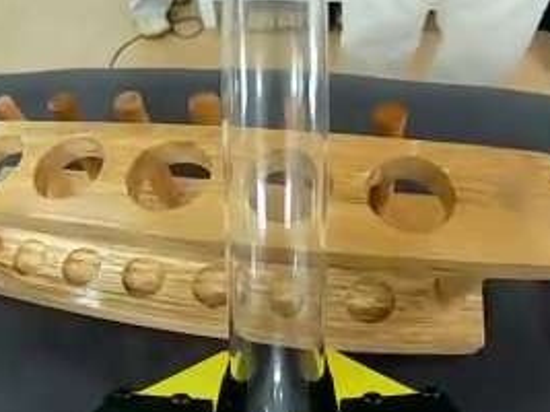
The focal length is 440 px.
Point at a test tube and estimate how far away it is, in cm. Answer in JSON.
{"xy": [272, 11], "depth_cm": 8.3}
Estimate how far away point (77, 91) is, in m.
0.245
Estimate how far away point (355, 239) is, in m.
0.092
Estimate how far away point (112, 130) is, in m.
0.114
